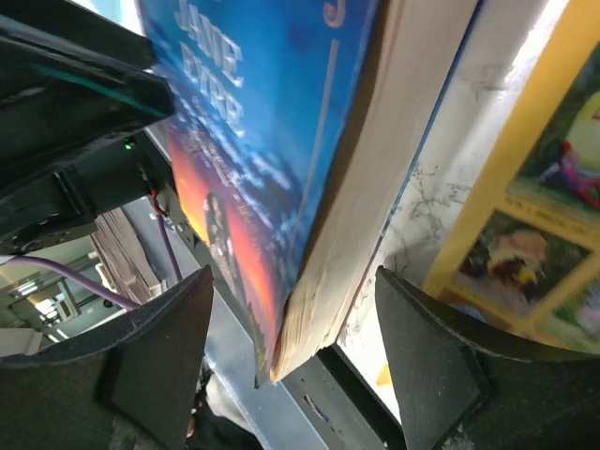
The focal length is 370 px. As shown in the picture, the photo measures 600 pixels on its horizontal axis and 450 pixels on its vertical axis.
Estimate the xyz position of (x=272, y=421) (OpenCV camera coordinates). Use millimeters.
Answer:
(-34, 255, 475)

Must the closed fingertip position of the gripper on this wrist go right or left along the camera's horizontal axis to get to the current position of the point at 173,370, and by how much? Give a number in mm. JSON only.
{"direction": "left", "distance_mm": 32}

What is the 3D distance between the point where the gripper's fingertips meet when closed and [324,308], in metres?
0.028

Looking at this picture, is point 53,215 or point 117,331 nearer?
point 117,331

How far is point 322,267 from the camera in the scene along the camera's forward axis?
0.132 metres

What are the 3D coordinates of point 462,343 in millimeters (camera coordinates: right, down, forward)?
(34, 24, 75)

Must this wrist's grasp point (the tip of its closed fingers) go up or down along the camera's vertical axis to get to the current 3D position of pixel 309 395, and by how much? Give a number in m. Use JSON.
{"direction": "down", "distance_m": 0.120}

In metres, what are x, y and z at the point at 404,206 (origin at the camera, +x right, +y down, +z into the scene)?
(0.037, -0.007, 0.126)

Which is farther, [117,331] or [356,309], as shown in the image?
[356,309]

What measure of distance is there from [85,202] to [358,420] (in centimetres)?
28.4

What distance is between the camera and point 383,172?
108 mm

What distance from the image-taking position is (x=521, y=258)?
8.5 centimetres

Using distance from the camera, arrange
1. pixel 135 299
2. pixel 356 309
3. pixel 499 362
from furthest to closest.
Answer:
pixel 135 299 > pixel 356 309 > pixel 499 362

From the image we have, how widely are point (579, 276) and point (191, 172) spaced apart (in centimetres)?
18.5

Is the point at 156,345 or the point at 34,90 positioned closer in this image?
the point at 156,345

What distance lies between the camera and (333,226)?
11.3 cm

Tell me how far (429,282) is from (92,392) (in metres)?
0.090

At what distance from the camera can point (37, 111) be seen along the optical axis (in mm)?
114

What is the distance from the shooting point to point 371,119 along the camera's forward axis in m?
0.084

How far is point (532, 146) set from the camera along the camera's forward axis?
7.1 centimetres

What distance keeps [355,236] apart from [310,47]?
0.221 ft

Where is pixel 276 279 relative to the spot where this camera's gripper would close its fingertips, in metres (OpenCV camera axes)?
(-0.007, 0.001, 0.002)

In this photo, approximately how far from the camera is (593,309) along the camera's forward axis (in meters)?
0.081

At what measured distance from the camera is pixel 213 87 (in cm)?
13.4

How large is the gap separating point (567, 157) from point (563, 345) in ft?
0.171

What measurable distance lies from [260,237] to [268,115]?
0.059 metres

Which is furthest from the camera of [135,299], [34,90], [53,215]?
[135,299]
